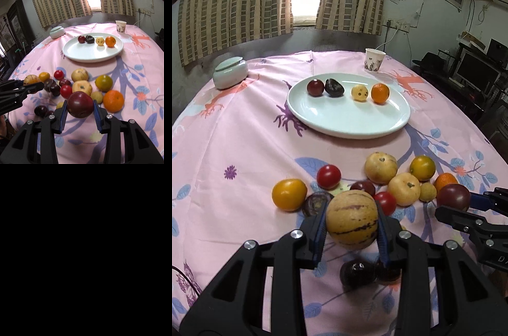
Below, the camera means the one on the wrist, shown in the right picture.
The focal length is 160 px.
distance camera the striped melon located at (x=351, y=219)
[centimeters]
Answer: 8.9cm
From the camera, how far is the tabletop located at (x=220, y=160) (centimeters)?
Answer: 21.6cm
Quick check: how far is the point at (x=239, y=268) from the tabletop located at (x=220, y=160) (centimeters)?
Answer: 23.3cm
